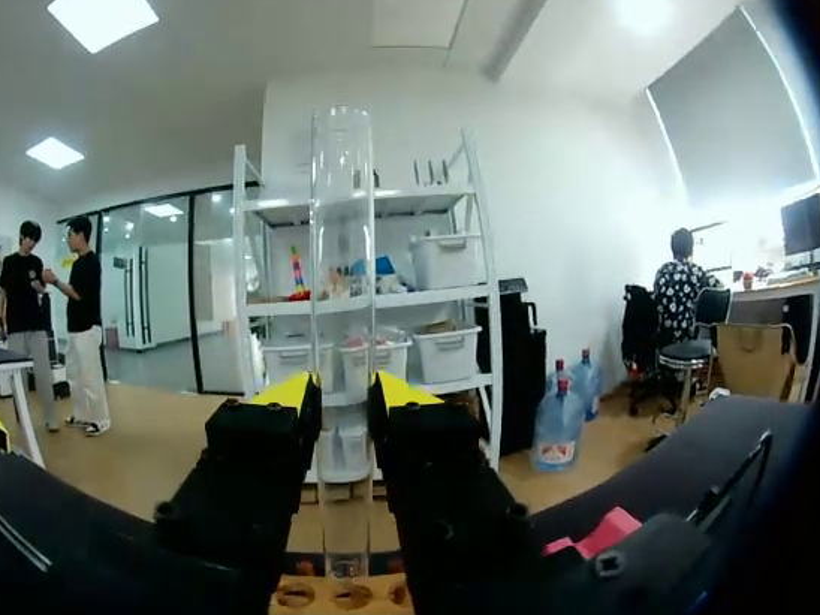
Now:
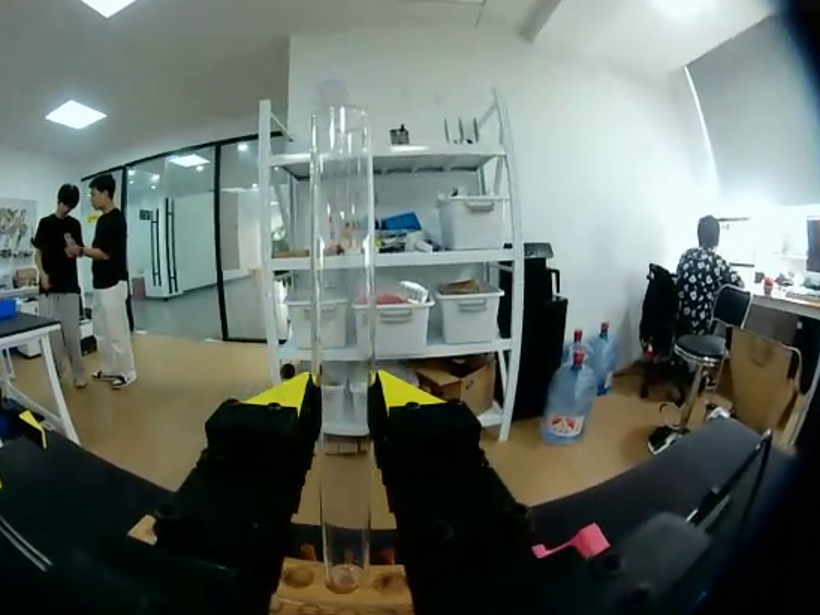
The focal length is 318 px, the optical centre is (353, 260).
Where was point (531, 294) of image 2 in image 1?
[510, 325]
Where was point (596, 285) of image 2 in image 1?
[573, 314]
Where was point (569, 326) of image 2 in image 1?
[550, 357]
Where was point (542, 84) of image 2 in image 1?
[508, 123]
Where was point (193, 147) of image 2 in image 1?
[168, 196]
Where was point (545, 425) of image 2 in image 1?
[535, 455]
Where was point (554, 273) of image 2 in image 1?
[530, 306]
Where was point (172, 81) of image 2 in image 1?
[150, 126]
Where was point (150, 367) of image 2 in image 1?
[124, 417]
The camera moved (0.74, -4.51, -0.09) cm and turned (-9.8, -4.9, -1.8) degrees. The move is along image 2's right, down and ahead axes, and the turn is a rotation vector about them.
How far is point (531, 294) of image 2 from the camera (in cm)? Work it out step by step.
In image 1: (510, 325)
Lens distortion: too large to triangulate
Estimated depth ~ 157.3 cm
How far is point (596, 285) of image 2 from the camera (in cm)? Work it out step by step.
In image 1: (573, 314)
Lens distortion: too large to triangulate
Estimated depth ~ 162.9 cm
